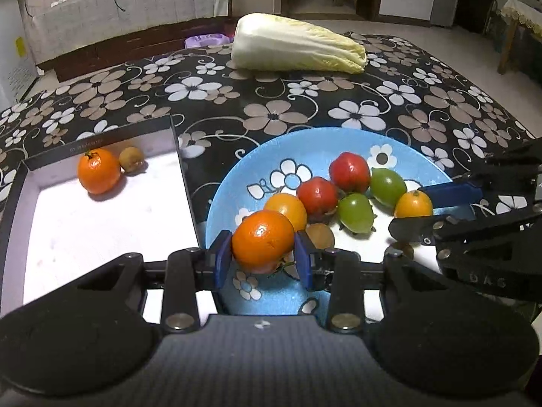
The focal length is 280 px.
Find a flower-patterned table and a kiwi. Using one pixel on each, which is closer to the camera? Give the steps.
Flower-patterned table: at (377, 104), depth ≈ 35.0 cm
Kiwi: at (132, 158), depth ≈ 24.3 cm
Depths: 24.3 < 35.0
Closer: kiwi
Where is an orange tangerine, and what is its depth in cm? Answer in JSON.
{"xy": [263, 244], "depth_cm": 14.0}
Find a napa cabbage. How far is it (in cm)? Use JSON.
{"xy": [294, 44], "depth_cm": 36.0}
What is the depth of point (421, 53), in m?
0.516
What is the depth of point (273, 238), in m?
0.142
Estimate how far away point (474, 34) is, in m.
2.761
